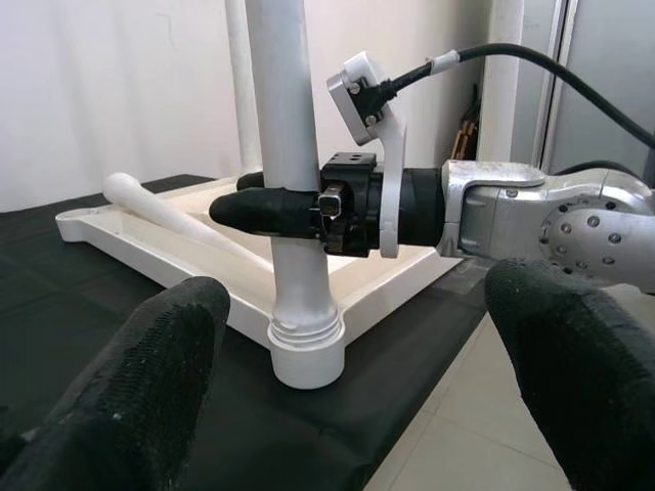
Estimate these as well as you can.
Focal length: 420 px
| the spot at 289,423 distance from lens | 26.2 cm |
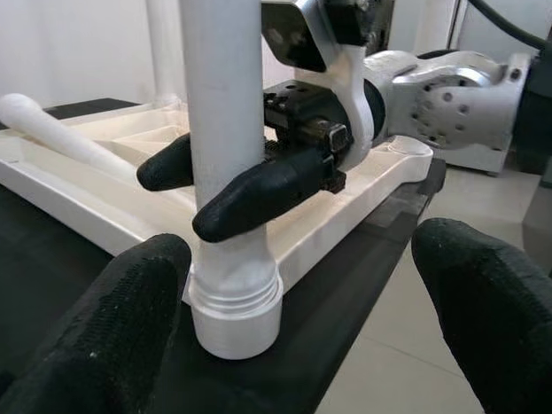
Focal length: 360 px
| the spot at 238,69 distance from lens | 15.4 cm |
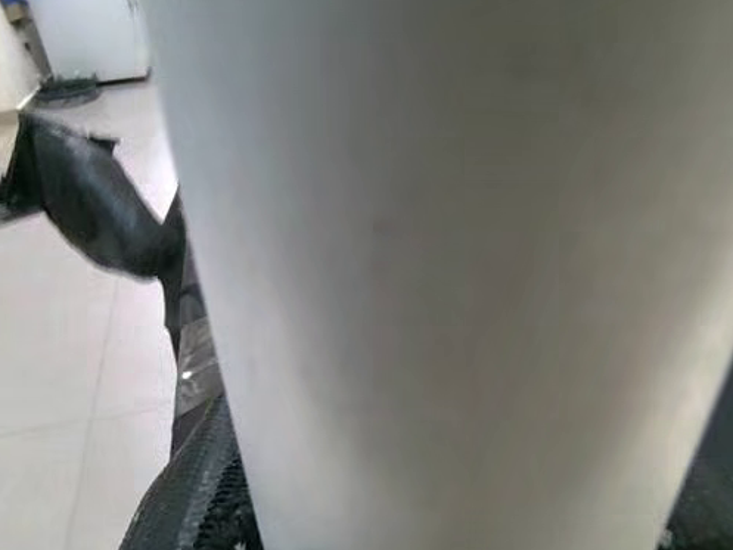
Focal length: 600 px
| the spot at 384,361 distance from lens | 5.3 cm |
